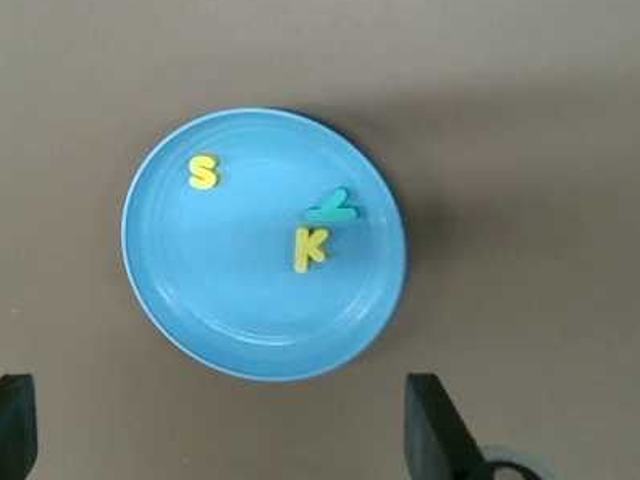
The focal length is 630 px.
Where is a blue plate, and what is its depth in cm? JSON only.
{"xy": [212, 257], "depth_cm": 45.5}
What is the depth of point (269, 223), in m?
0.442
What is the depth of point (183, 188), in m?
0.446
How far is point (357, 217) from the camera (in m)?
0.427
